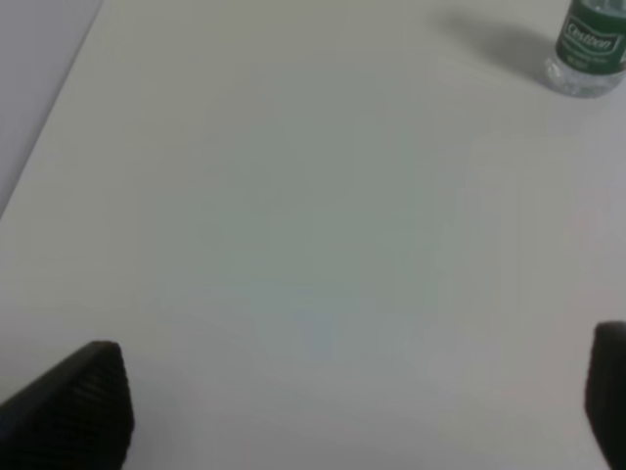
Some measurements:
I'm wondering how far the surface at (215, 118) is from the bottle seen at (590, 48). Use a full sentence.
Going straight from the bottle seen at (590, 48) to the surface at (215, 118) covers 28.5 centimetres.
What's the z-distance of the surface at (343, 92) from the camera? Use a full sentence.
The surface at (343, 92) is at a depth of 49.5 centimetres.
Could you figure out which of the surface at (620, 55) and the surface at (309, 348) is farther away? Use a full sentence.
Out of the surface at (620, 55) and the surface at (309, 348), the one further from the camera is the surface at (620, 55).
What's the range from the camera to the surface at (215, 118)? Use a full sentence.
The distance between the lens and the surface at (215, 118) is 48.1 centimetres.
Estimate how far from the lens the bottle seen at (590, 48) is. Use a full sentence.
The distance between the camera and the bottle seen at (590, 48) comes out to 43.2 centimetres.
